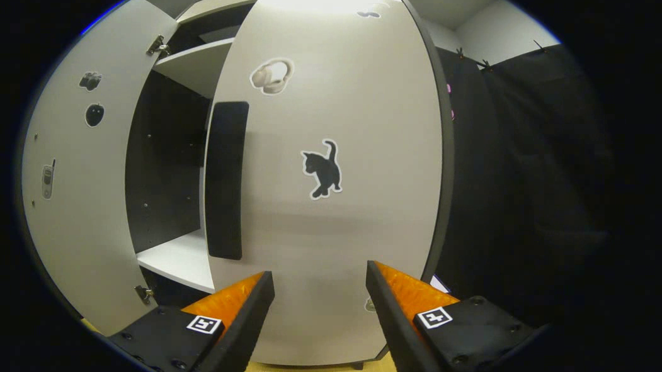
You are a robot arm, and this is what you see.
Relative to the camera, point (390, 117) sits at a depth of 182 millimetres.
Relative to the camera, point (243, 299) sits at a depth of 95 millimetres.
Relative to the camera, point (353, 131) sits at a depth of 180 millimetres.
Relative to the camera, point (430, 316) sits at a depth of 64 millimetres.
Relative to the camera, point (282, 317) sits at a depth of 184 millimetres.
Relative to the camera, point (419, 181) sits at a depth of 187 millimetres.
